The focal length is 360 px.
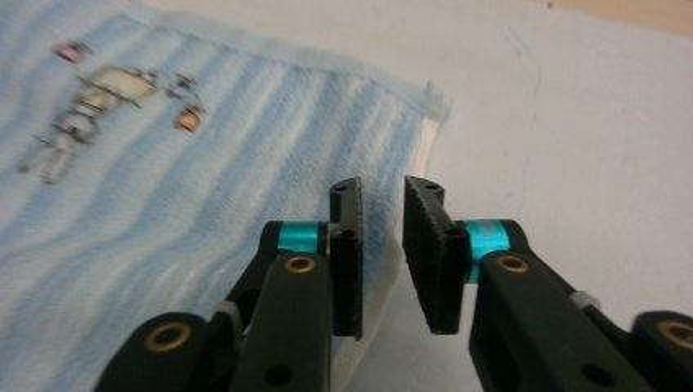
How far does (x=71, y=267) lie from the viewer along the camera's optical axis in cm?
11.0

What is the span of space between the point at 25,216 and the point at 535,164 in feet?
0.61

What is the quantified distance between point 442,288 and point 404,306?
0.04 meters

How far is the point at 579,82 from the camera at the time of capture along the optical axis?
0.516ft

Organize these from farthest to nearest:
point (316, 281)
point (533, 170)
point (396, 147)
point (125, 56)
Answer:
point (125, 56) > point (533, 170) > point (396, 147) > point (316, 281)

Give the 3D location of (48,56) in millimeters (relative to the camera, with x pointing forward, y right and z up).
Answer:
(159, -134, 63)

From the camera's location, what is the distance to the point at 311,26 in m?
0.17

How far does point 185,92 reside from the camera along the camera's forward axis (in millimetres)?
150

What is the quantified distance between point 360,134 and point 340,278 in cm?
5.6

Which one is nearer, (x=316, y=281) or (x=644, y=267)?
(x=316, y=281)

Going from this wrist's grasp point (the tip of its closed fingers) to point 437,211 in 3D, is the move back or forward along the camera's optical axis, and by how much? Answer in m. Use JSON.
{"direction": "back", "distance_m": 0.031}

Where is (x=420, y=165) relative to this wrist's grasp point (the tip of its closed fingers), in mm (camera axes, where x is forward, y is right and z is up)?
(14, 18, 19)

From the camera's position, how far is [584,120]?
14.7 cm

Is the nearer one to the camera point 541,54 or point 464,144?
point 464,144

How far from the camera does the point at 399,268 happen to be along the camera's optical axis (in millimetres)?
98

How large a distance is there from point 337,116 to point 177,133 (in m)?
0.07

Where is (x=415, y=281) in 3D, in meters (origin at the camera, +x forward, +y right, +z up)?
(0.088, 0.018, -0.021)

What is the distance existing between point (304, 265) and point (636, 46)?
19.8 centimetres

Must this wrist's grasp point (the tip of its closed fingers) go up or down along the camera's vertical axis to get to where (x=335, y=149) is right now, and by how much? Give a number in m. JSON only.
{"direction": "up", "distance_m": 0.024}

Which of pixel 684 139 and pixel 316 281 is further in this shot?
pixel 684 139

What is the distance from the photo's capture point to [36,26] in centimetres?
16.8

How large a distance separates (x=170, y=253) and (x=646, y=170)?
17.6cm

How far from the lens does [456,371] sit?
0.334 ft

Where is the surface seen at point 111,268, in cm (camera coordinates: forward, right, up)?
(10.7, -7.1, -2.2)

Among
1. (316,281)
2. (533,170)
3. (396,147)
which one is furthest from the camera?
(533,170)

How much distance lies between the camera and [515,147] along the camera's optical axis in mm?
140

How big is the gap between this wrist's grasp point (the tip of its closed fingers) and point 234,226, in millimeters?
46
